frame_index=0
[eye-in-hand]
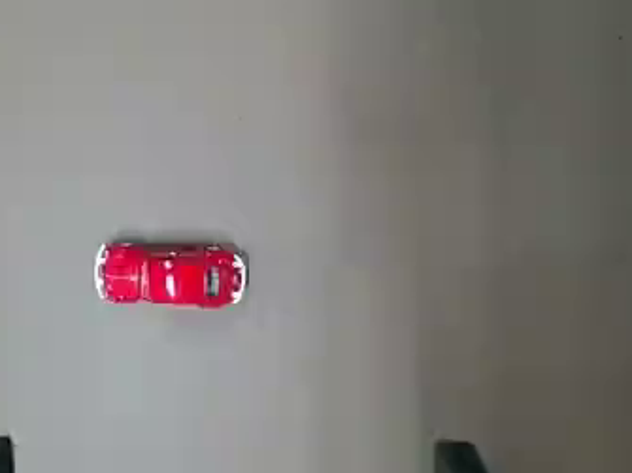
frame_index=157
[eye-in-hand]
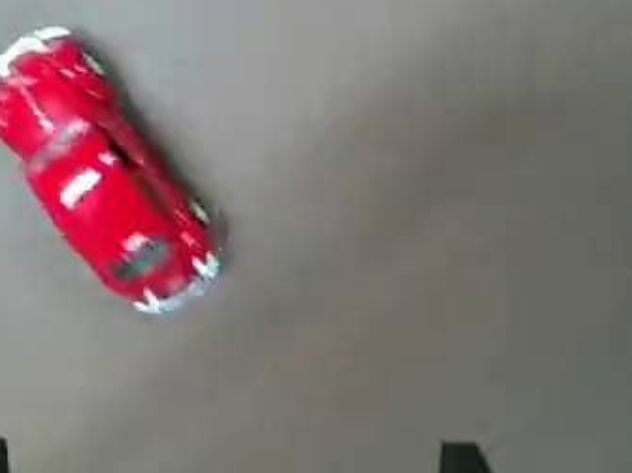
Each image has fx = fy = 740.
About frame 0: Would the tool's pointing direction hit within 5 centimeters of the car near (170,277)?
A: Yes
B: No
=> B
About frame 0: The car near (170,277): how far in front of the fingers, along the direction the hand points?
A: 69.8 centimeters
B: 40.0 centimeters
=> B
